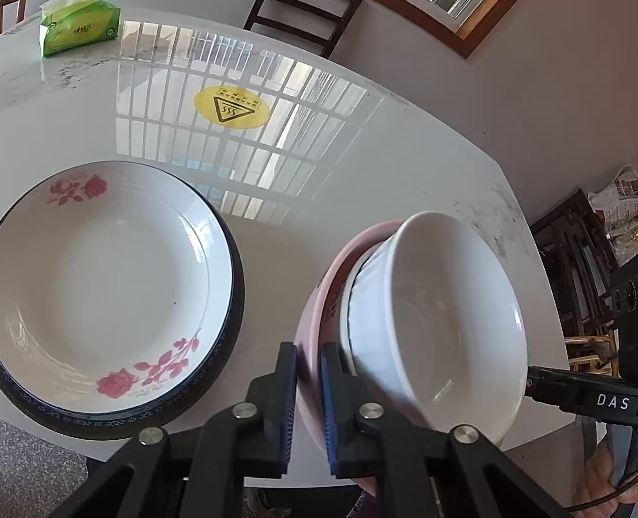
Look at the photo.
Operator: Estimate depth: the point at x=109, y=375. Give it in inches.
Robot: 5.3
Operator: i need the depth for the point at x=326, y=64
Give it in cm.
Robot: 53.8
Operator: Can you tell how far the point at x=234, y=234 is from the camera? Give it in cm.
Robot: 24.6
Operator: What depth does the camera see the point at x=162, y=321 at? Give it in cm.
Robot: 17.3
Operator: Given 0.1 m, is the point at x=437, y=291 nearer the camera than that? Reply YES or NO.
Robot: NO
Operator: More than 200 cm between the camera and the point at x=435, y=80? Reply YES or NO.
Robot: NO
